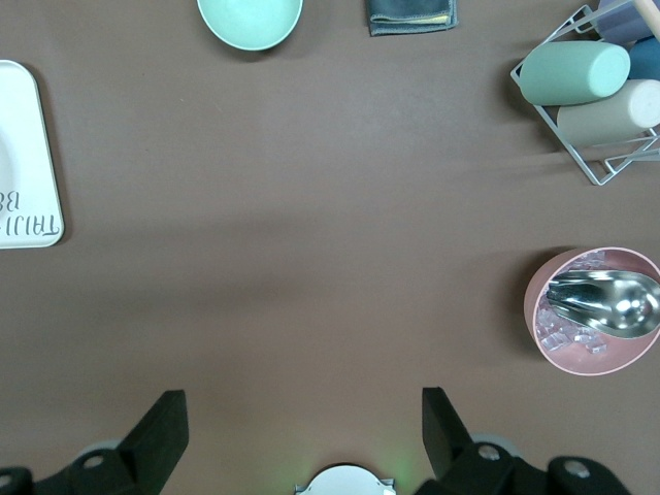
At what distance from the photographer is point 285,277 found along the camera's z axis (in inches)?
25.22

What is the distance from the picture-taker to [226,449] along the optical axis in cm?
70.8

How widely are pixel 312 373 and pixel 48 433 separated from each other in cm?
47.6

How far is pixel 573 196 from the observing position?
62.3 centimetres

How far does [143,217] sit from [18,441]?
1.550 ft

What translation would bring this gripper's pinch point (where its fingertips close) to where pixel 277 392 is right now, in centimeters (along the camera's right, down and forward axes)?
(-8.3, 18.7, 52.2)

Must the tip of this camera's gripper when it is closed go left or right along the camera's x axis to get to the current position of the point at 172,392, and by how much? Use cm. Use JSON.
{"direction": "left", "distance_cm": 4.7}

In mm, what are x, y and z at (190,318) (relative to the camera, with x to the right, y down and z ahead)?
(-233, 113, 652)

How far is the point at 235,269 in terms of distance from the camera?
636 millimetres

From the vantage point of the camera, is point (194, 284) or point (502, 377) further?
point (502, 377)

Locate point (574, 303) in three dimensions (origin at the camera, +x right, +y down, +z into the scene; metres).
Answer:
(0.374, 0.084, 0.611)

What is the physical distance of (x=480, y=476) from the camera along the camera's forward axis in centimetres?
9.4

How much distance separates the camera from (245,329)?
25.93 inches

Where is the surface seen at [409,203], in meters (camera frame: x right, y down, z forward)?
(0.120, -0.071, 0.620)

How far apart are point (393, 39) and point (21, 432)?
2.924ft

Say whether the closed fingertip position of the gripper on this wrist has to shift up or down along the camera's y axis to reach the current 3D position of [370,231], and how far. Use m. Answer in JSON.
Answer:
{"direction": "up", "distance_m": 0.087}

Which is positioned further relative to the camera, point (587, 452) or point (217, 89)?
point (587, 452)

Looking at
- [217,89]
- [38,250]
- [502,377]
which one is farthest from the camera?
[502,377]

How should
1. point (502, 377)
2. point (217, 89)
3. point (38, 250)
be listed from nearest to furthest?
point (217, 89), point (38, 250), point (502, 377)

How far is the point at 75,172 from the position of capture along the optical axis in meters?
0.596

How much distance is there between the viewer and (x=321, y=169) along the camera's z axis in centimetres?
60.5

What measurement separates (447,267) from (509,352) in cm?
19.3

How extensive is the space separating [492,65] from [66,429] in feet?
3.009

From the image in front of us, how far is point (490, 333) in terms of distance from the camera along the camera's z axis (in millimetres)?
672

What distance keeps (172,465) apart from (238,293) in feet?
1.708

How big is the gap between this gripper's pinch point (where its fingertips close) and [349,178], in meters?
0.477
